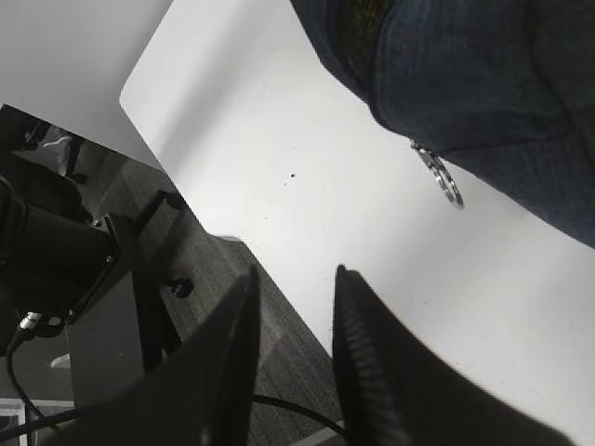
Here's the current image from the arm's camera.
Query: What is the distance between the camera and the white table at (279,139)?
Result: 416mm
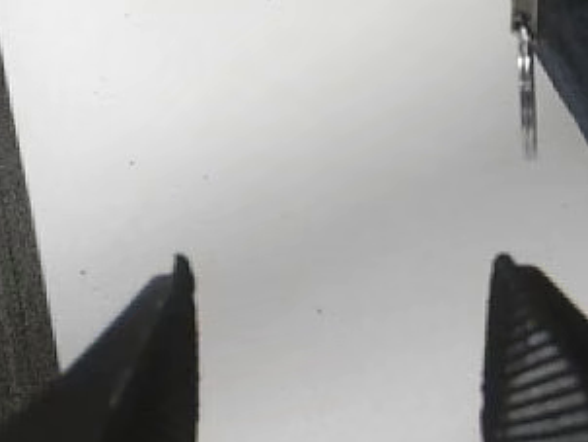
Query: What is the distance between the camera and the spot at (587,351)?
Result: 95mm
